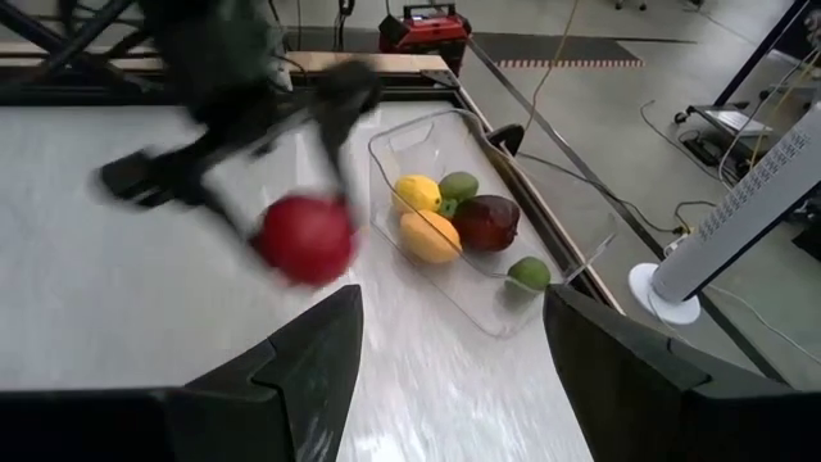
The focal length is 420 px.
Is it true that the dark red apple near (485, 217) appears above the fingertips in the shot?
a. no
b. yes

b.

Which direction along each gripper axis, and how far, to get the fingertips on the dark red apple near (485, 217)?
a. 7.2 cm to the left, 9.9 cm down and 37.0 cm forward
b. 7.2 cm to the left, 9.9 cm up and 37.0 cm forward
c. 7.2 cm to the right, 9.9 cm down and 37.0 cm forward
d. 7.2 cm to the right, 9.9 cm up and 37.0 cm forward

c.

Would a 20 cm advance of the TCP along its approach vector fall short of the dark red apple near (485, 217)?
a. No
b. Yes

b.

